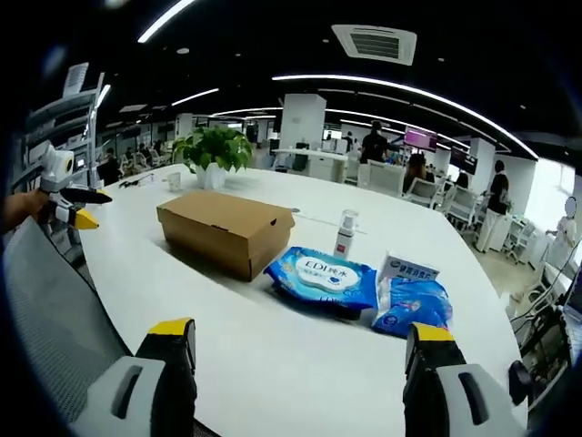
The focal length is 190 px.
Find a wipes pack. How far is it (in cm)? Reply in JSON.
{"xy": [314, 277], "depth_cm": 30.4}
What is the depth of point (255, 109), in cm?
516.1
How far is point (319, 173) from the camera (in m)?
3.232
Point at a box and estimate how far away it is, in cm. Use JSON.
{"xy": [237, 232], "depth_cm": 29.4}
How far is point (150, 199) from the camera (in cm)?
65.6
